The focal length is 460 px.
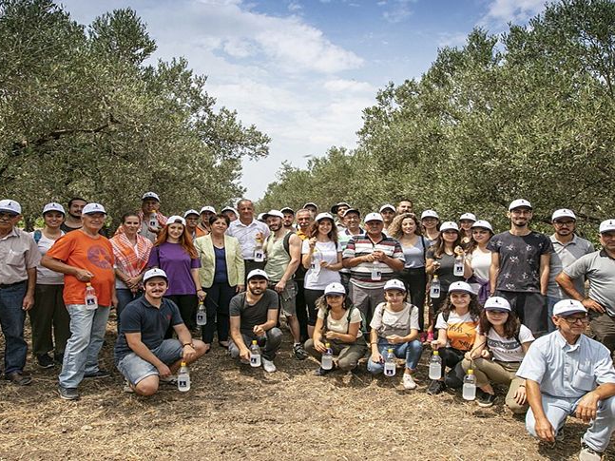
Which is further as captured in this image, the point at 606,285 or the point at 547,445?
the point at 606,285

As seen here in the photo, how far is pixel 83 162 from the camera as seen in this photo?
909 centimetres

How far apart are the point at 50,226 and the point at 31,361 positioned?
6.75ft

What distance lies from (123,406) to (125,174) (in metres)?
5.72

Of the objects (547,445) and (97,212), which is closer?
(547,445)

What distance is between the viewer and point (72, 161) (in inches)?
349

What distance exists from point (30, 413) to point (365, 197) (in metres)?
15.9

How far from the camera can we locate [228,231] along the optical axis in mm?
8315

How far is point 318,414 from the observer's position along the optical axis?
218 inches

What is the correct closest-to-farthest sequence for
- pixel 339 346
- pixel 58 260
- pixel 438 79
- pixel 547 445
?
pixel 547 445, pixel 58 260, pixel 339 346, pixel 438 79

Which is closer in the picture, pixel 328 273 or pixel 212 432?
pixel 212 432

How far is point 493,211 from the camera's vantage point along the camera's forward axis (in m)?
9.85

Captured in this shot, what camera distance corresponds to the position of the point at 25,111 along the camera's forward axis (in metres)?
7.67

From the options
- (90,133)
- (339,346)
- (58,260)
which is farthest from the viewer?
(90,133)

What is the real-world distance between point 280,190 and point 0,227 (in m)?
44.2

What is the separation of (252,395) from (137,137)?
239 inches

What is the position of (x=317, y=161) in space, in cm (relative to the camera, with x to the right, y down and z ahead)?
(84, -628, 4199)

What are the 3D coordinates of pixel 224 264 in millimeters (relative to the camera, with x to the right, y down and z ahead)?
(-1349, 558, 7501)

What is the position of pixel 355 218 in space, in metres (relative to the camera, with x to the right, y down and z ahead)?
(0.78, -0.20, 7.62)

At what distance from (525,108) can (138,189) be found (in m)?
8.65

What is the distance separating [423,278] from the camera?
7.49 metres

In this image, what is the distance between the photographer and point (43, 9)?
25.1 ft

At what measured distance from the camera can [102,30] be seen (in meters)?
15.4
